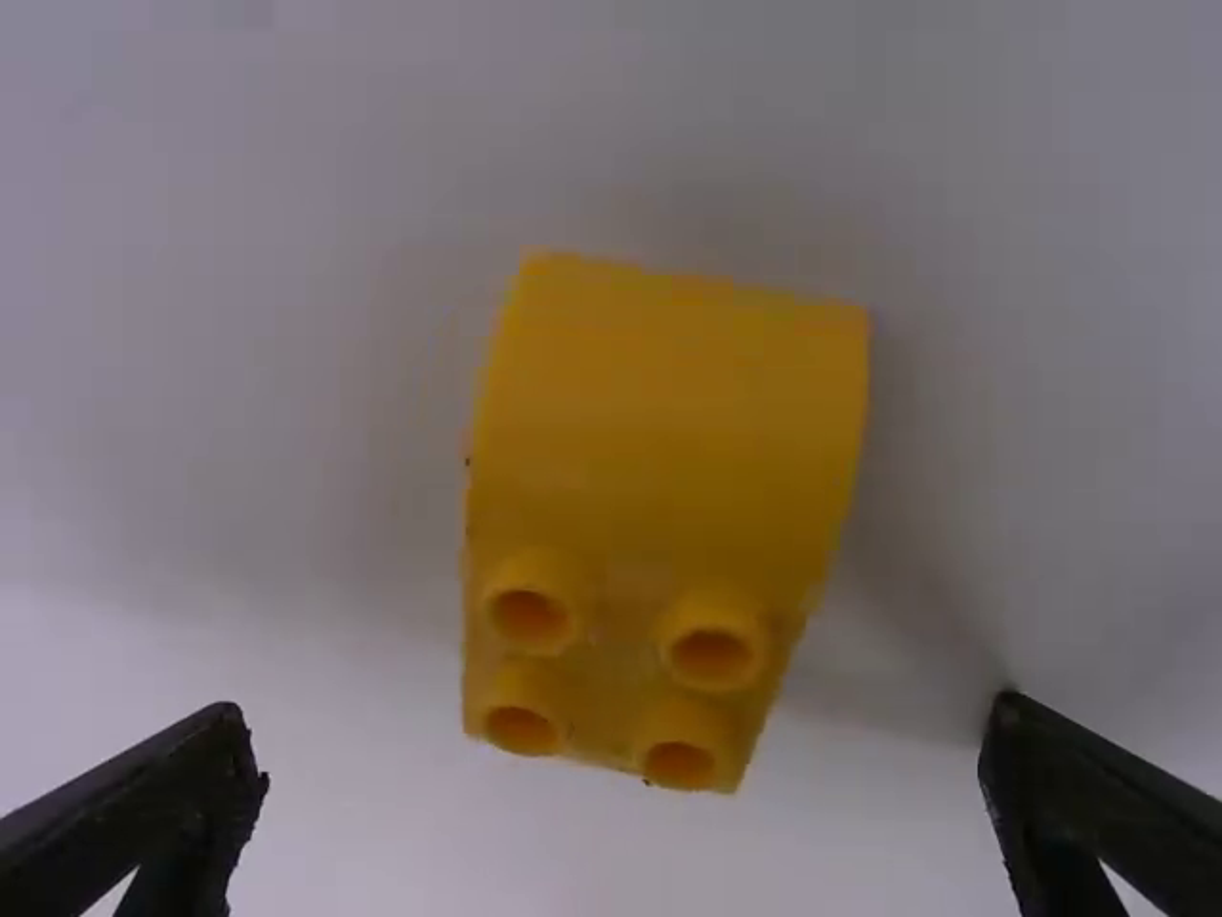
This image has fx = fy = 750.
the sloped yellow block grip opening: 3.0 cm.
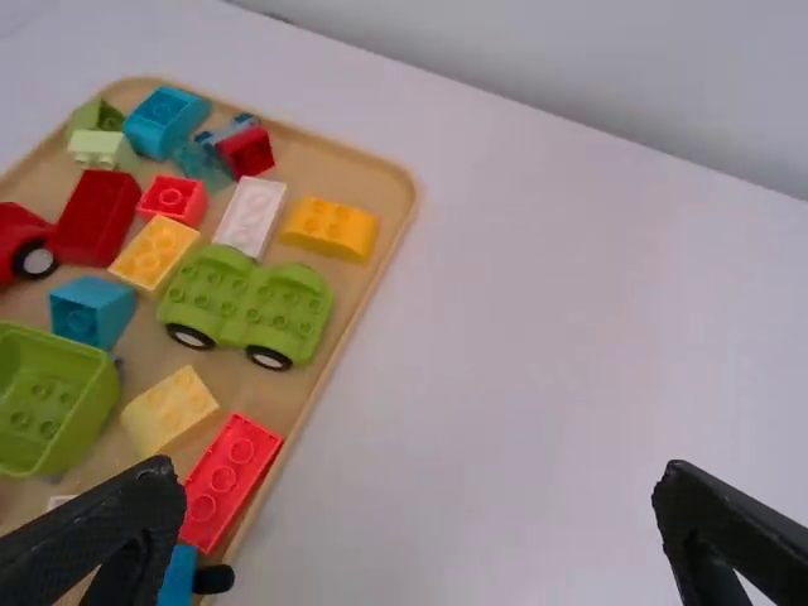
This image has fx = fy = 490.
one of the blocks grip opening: 3.4 cm.
